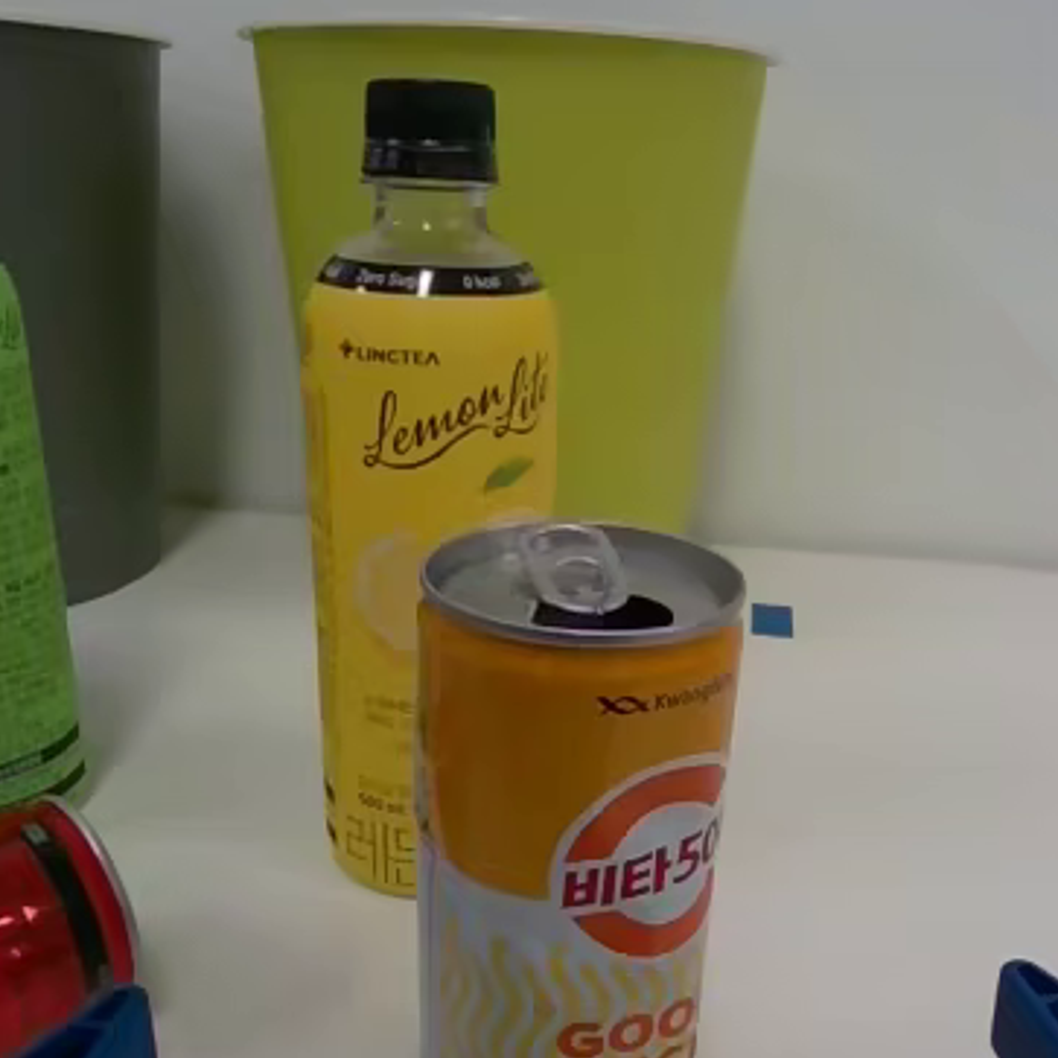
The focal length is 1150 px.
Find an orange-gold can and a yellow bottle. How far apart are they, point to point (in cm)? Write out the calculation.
Orange-gold can: pixel (572, 727), depth ≈ 16.4 cm
Yellow bottle: pixel (426, 371), depth ≈ 25.6 cm
Gap in the image plane ≈ 8.2 cm
Depth gap = 25.6 - 16.4 = 9.2 cm
Total distance = √(gap in the image plane² + depth gap²) = √(8.2² + 9.2²) = 12.3 cm
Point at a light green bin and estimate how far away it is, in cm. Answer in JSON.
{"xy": [631, 185], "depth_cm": 39.1}
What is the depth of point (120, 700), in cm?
42.3
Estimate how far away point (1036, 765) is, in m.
0.41
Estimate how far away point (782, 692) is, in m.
0.46
